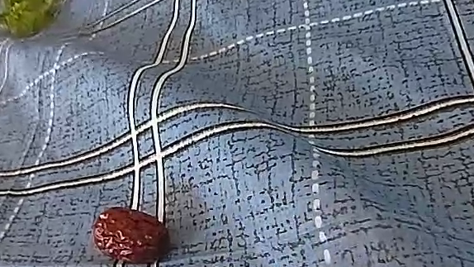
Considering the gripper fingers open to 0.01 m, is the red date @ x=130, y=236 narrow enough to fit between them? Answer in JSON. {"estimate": false}
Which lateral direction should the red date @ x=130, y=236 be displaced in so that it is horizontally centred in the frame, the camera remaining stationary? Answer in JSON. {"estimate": "right"}
